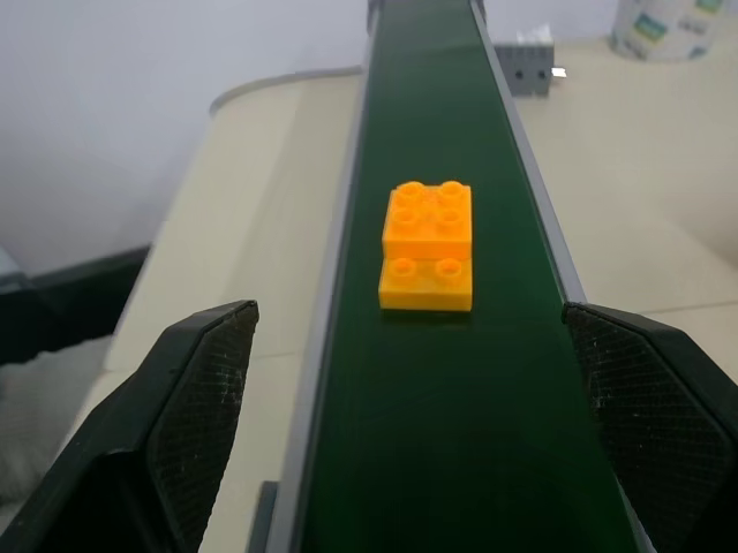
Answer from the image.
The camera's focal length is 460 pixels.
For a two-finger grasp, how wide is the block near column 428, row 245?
I'd say 2.8 cm.

